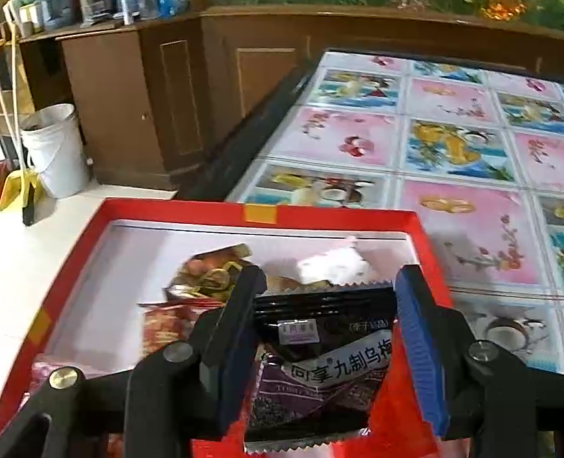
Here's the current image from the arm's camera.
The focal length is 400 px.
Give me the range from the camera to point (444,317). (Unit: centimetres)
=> about 9 cm
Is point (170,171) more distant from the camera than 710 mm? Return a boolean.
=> true
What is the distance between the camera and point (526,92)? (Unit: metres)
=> about 0.56 m
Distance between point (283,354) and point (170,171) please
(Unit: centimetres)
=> about 166 cm
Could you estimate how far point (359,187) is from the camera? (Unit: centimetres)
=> about 39 cm
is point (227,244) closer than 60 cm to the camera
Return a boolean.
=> true
